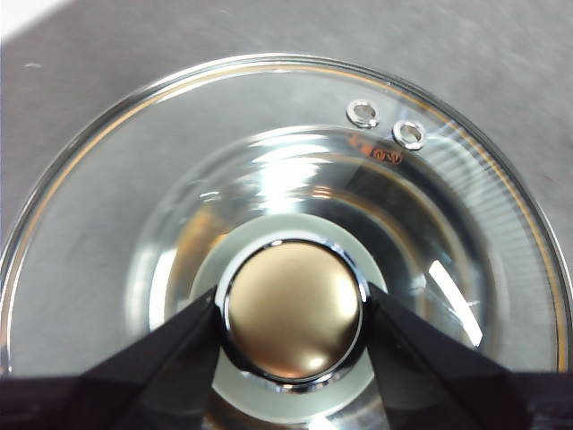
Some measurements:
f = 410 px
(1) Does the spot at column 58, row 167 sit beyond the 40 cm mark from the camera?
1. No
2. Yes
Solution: 1.
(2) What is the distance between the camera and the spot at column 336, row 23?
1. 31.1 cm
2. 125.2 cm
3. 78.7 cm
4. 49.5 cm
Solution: 4.
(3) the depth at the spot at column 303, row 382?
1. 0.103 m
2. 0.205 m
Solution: 1.
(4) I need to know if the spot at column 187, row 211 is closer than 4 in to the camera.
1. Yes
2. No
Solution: 2.
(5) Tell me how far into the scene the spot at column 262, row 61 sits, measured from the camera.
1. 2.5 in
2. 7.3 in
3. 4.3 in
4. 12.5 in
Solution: 2.
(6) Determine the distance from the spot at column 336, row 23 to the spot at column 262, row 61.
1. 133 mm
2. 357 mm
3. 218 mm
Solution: 2.
